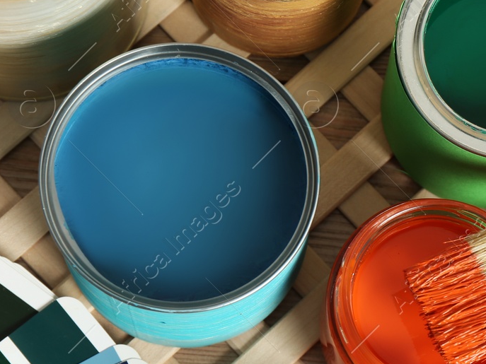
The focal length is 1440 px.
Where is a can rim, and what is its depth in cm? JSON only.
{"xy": [131, 63], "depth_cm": 53.8}
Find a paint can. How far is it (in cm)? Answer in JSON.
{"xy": [180, 193], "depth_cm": 53.9}
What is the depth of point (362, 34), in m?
0.585
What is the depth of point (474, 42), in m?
0.554
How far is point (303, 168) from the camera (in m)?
0.546
